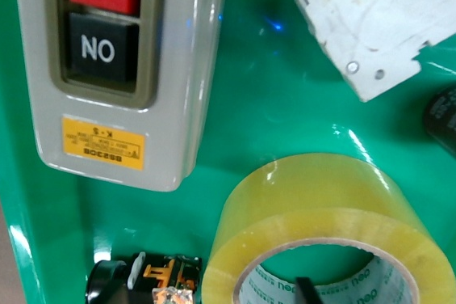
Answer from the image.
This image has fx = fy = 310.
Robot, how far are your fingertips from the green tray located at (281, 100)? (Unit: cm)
10.2 cm
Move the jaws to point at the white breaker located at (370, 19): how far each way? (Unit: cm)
5.5 cm right, 11.5 cm up
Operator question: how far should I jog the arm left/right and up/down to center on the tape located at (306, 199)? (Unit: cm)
4.1 cm right, 5.3 cm up
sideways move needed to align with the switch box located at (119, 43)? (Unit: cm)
2.3 cm left
